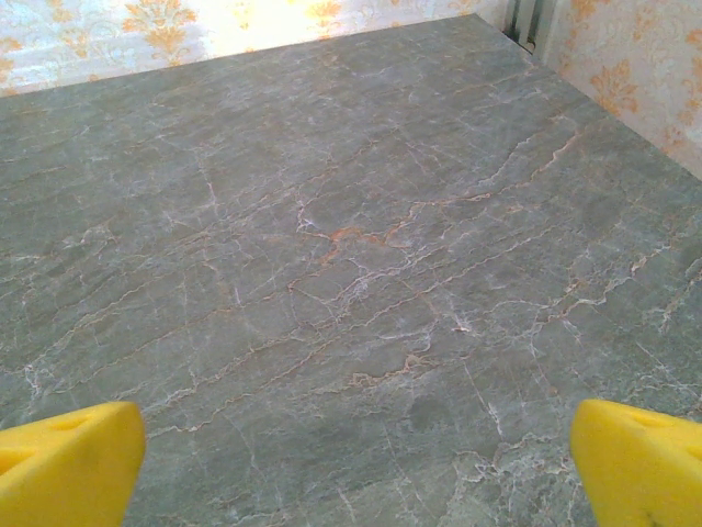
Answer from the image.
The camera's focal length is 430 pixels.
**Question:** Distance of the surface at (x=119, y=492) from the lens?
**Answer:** Its depth is about 8.6 centimeters.

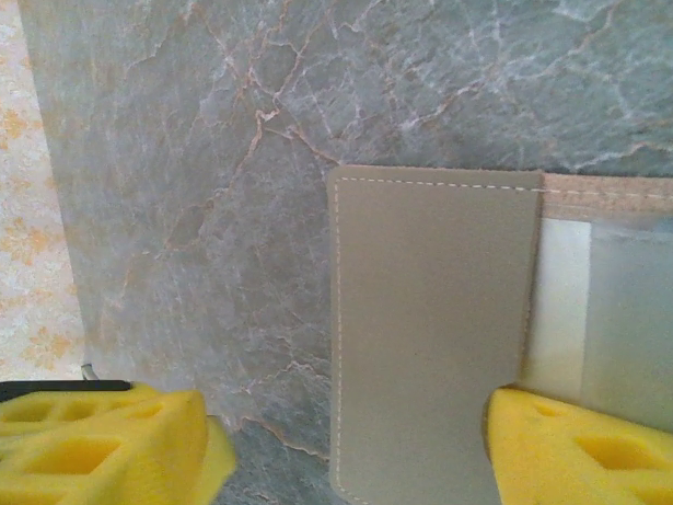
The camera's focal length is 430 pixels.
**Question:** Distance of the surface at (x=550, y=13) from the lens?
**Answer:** Its depth is about 7.4 centimeters.

